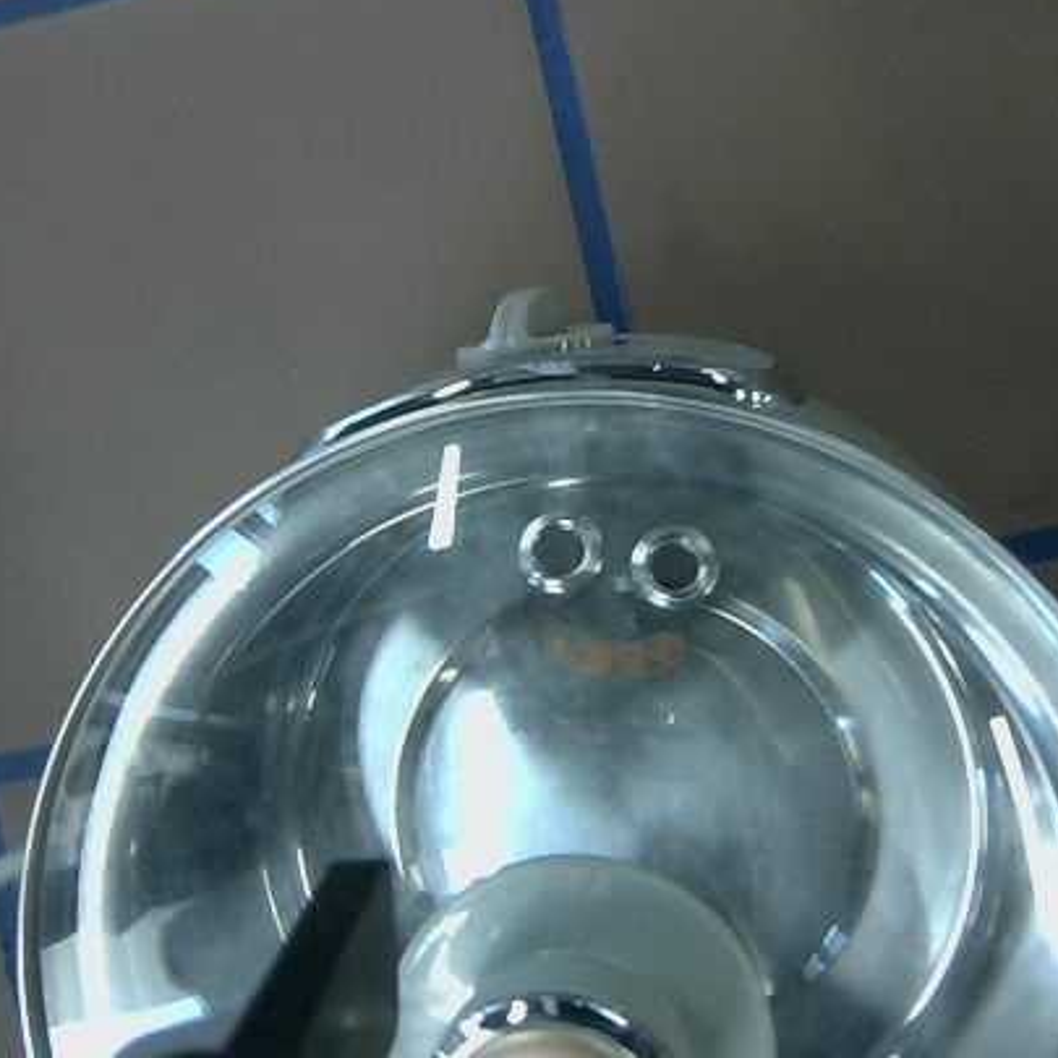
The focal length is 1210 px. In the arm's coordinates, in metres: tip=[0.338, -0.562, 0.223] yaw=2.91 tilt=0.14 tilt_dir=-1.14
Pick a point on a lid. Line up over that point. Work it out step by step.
Lid: at (643, 625)
Going straight down, the gripper lands at: (758, 678)
Gap right in the picture: about -0.028 m
Gap up in the picture: about 0.014 m
Picture right, in the arm's axes = (cos(yaw), sin(yaw)) = (cos(2.91), sin(2.91)) = (-0.973, 0.230)
Picture up, in the arm's axes = (-sin(yaw), cos(yaw)) = (-0.230, -0.973)
Move = gap right * picture right + gap up * picture up = -0.028 * (-0.973, 0.230) + 0.014 * (-0.230, -0.973) = (0.024, -0.020) m
Goal = tip + move = (0.338, -0.562) + (0.024, -0.020) = (0.362, -0.582) m
Length of the move = sqrt(0.024^2 + (-0.020)^2) = 0.031 m
Already lined up (within 0.02 m)? 0.031 >= 0.02, so no
